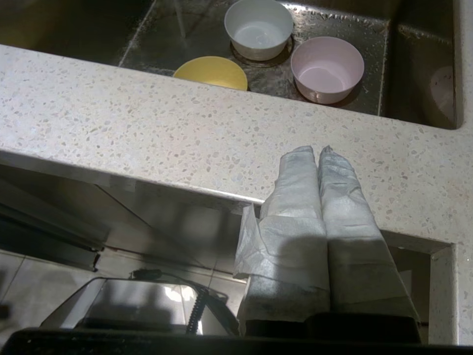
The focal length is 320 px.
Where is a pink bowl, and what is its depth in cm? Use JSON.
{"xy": [327, 69], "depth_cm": 56.6}
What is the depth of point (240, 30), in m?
0.609
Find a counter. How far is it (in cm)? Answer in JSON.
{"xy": [164, 128], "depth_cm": 26.3}
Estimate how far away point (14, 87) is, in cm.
27.4
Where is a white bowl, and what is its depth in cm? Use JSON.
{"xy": [258, 28], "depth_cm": 61.3}
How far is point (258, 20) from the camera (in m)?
0.616
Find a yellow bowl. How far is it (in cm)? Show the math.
Location: (211, 72)
Opposite edges: (183, 64), (246, 76)
Apparent size = √((246 − 183)² + (76 − 64)²) = 64 px
True size ≈ 10.8 cm
Depth = focal length × true size / apparent size = 320 × 10.8 / 64 = 54.0 cm
